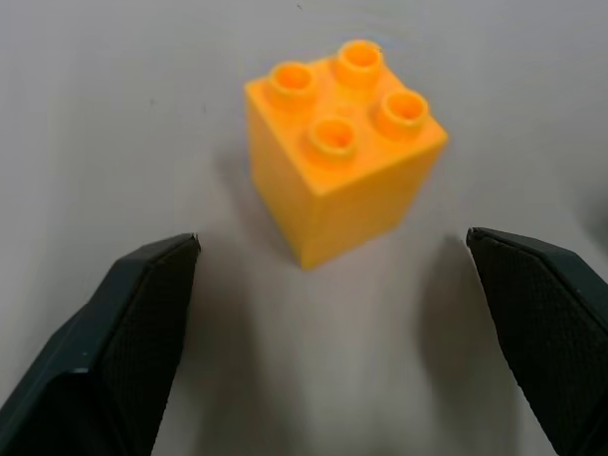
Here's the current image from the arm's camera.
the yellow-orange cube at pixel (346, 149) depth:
0.08 metres.
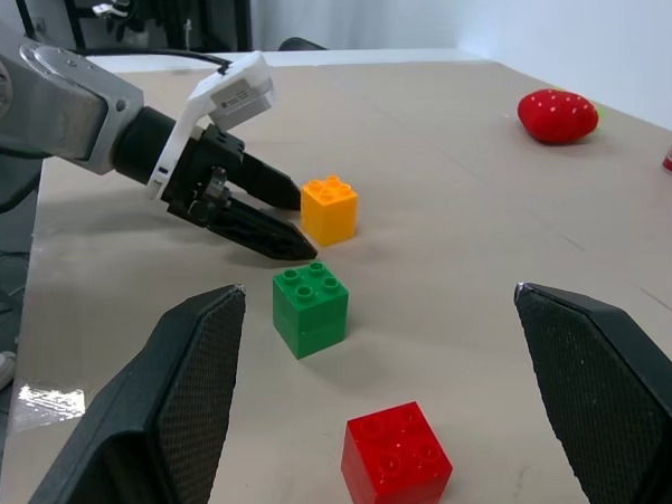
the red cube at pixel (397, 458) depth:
0.16 metres.
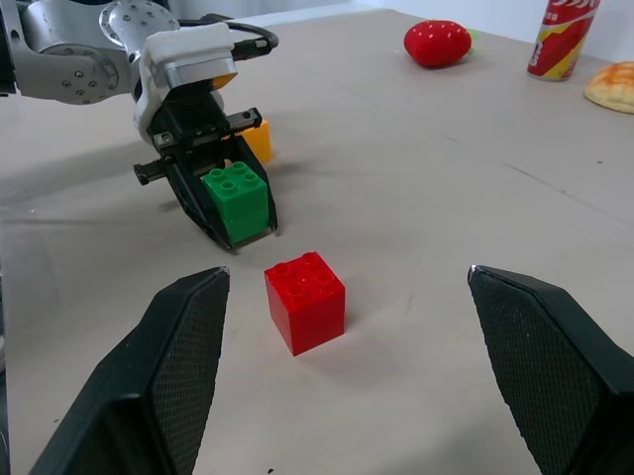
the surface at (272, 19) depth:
0.84 metres.
